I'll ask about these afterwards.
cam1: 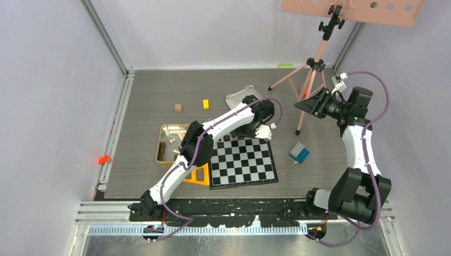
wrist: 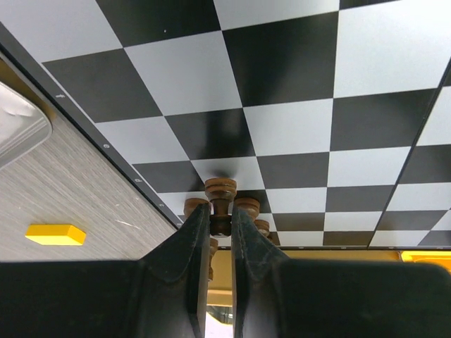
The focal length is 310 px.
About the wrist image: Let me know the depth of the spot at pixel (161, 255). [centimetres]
8.1cm
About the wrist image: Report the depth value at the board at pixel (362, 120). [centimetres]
11.2cm
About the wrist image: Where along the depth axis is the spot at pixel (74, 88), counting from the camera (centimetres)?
11.1cm
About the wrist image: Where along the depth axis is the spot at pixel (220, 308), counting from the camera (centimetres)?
39.1cm
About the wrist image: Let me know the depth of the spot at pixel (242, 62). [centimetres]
9.5cm
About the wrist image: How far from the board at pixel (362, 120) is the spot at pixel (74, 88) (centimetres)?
10.6cm
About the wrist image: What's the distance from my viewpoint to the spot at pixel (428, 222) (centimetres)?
18.2cm
